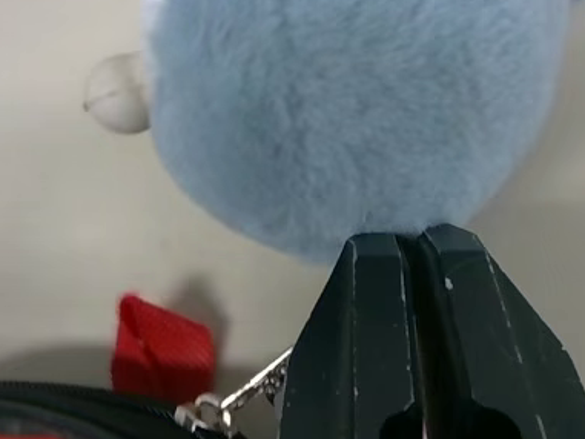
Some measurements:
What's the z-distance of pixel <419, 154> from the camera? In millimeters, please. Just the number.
90
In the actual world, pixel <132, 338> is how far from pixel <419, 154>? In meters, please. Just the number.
0.09
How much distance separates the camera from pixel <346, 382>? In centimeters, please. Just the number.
7
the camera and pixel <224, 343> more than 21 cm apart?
No.
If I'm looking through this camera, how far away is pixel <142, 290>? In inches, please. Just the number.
6
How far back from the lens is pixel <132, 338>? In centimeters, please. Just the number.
14
